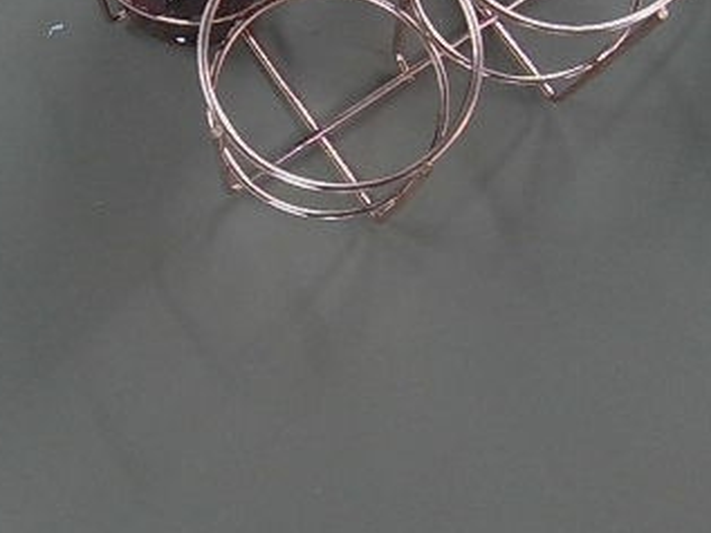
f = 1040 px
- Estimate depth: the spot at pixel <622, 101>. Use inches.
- about 17.5 inches
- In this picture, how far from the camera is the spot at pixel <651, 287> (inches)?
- about 17.2 inches
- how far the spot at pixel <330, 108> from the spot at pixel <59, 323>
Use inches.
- about 5.6 inches
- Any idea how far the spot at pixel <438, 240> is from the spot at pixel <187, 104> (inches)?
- about 4.6 inches
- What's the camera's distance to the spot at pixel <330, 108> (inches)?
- about 17.0 inches
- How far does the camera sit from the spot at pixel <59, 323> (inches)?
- about 16.3 inches
